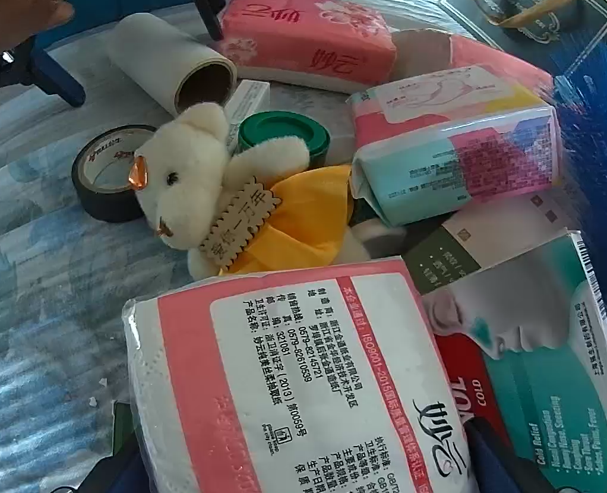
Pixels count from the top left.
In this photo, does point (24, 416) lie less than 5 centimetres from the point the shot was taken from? No.
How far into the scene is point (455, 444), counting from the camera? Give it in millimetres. I'd estimate 77 millimetres.
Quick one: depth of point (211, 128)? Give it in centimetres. Somewhere near 13.0 centimetres.
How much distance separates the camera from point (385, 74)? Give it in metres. I'd estimate 0.226 metres.
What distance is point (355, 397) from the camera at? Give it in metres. Point (355, 397) sits about 0.077 metres away.
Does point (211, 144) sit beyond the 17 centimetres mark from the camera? No.
